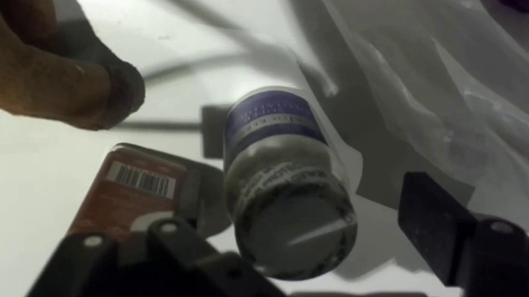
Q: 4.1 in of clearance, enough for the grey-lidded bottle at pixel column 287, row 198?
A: Yes.
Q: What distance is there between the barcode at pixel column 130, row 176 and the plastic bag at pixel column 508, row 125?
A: 5.7 in.
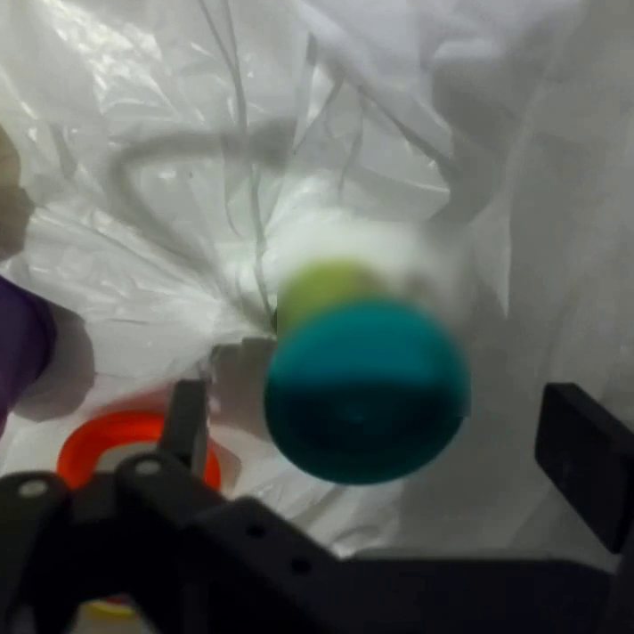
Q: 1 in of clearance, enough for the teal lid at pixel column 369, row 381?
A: No.
